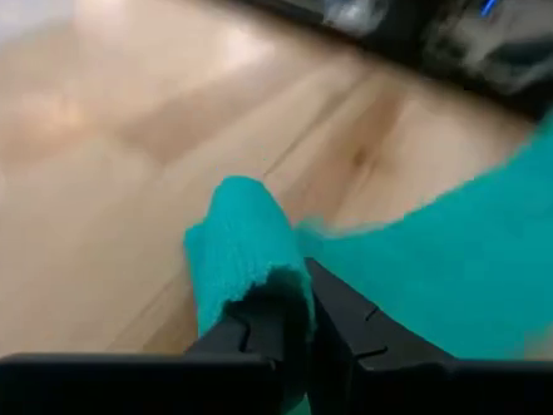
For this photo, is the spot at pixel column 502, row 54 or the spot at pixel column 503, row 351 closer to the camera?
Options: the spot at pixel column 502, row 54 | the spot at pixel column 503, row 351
the spot at pixel column 503, row 351
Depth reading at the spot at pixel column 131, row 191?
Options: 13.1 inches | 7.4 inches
7.4 inches
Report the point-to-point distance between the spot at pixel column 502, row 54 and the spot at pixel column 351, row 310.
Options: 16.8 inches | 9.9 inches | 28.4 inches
16.8 inches
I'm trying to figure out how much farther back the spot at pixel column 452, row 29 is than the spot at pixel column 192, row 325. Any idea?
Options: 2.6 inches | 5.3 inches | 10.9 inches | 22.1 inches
10.9 inches
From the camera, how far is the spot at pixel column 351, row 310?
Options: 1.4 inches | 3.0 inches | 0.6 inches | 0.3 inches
3.0 inches
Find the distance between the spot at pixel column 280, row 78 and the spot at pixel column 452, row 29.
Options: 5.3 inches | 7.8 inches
7.8 inches
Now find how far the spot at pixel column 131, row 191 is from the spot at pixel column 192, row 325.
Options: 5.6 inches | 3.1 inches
3.1 inches
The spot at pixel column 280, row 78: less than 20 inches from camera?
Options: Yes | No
Yes
